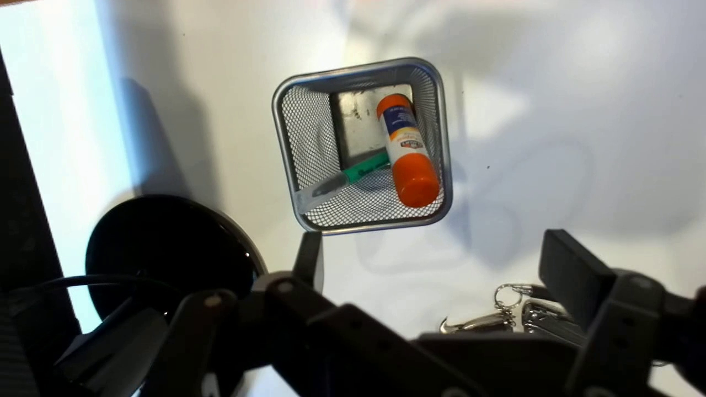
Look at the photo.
1. Camera-to-surface at (x=85, y=228) range? (Unit: mm)
420
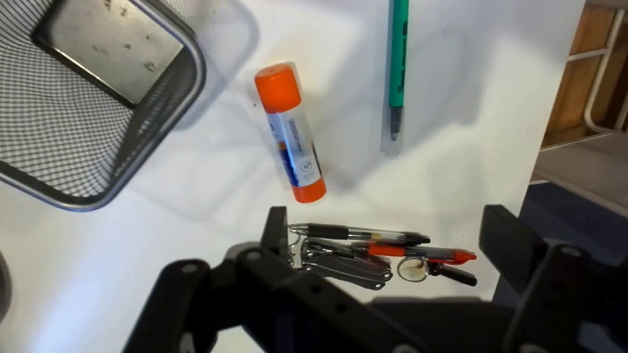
2. Camera-to-red pen located at (x=417, y=251) range? (Unit: mm)
357
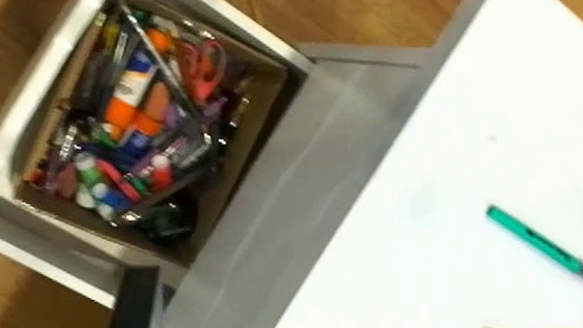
3. Camera-to-green pen located at (x=541, y=241) range? (Unit: mm)
617
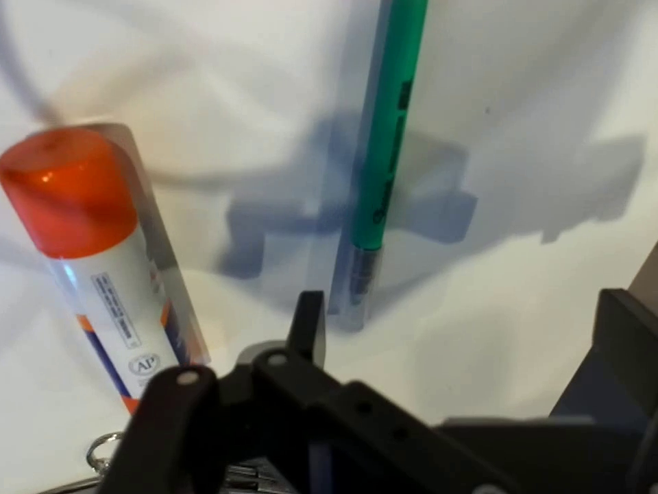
4. Camera-to-green pen located at (x=389, y=137) range? (Unit: mm)
151
